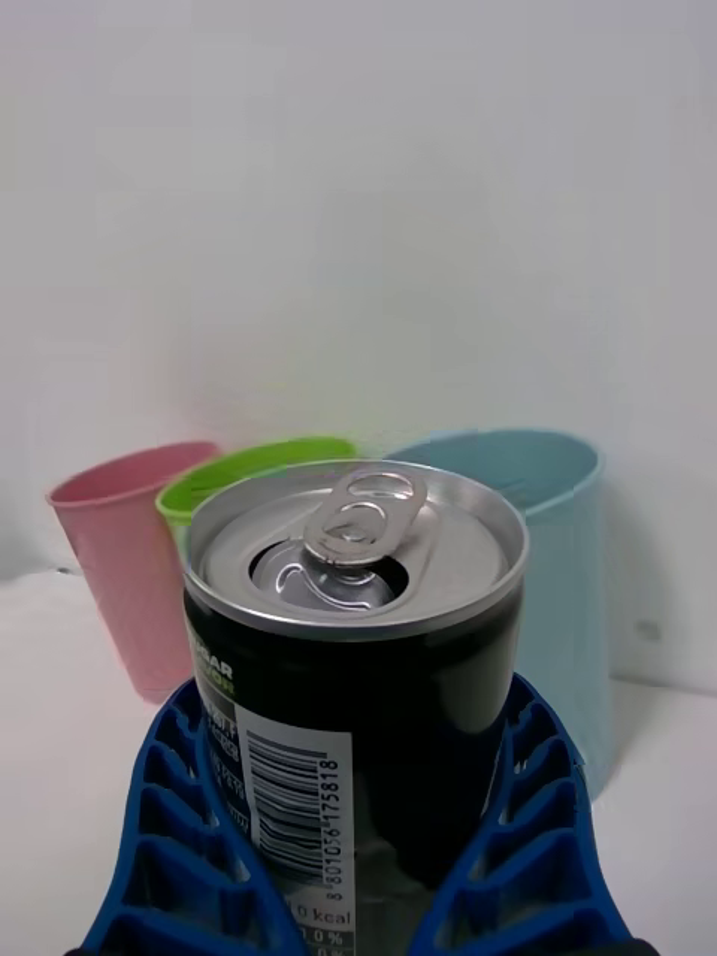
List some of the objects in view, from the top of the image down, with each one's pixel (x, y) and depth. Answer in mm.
light blue plastic cup: [553, 478]; 405 mm
green plastic cup: [177, 504]; 484 mm
pink plastic cup: [126, 553]; 512 mm

